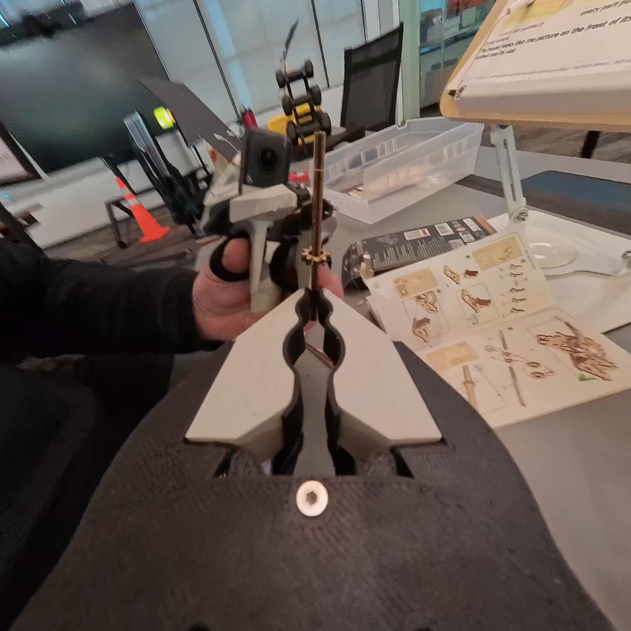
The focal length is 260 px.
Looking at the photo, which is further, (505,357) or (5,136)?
(5,136)

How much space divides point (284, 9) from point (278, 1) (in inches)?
4.26

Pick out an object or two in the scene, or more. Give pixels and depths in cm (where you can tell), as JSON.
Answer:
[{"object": "clear plastic tray", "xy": [403, 167]}, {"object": "small pale wooden gear", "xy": [315, 256], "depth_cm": 12.8}, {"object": "thin dark wooden rod", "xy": [319, 191], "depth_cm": 11.2}, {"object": "instruction sheet", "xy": [495, 324], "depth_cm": 25.9}, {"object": "stand", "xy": [546, 68], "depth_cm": 21.9}]

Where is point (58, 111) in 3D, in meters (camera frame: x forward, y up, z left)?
(2.647, 2.039, 2.568)

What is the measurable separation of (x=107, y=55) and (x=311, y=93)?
2.952m

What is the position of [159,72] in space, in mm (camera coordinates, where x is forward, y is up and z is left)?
(2671, 2455, 1573)

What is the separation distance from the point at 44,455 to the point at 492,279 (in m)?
0.397

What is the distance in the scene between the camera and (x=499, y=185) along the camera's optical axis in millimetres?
488

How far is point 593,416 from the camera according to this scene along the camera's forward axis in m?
0.189

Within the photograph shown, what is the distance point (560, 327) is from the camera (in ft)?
0.784

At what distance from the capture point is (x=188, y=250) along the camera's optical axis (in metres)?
2.677

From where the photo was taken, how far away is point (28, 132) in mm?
2676

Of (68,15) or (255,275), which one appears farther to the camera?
(68,15)

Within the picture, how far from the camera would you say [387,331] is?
0.269 metres

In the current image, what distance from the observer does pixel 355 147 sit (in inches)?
24.19

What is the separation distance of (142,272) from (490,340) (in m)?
0.359

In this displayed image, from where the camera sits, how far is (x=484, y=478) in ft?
0.185

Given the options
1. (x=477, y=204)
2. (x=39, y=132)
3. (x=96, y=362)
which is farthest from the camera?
(x=39, y=132)
